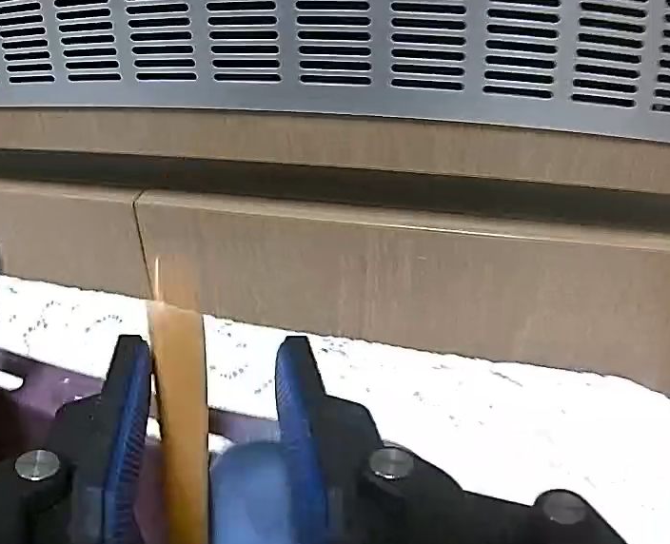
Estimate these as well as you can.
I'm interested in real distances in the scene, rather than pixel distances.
I want to know how far the spot at pixel 469,87 is from the spot at pixel 171,352.
16.8 cm

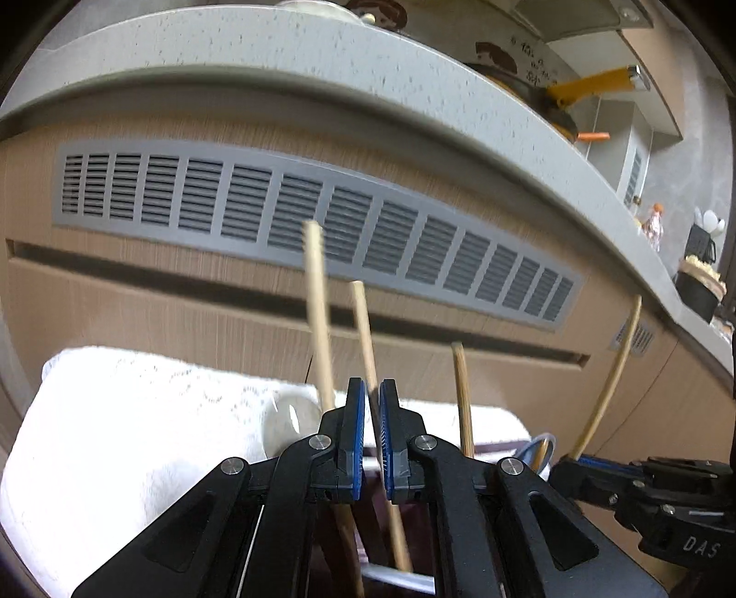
I want to know how far the spot at pixel 301,218 is from the spot at pixel 452,135.
12.7 cm

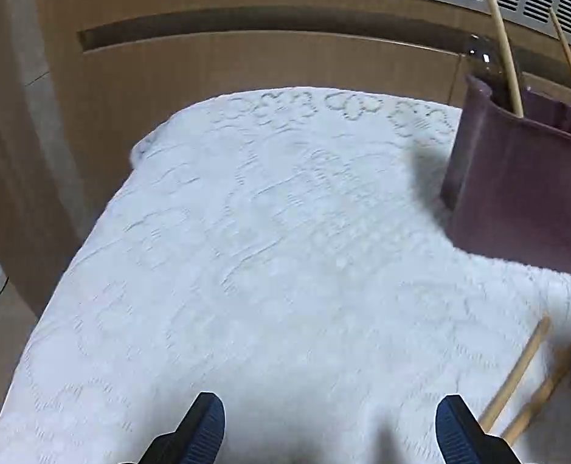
I want to know how far the spot at pixel 352,387 is from the spot at pixel 413,10.
35.3 cm

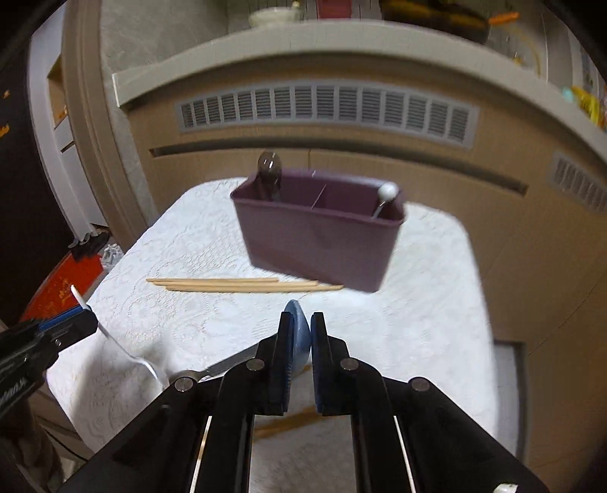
I want to know how far the spot at pixel 170,286 is from the spot at pixel 192,214.
18.5 cm

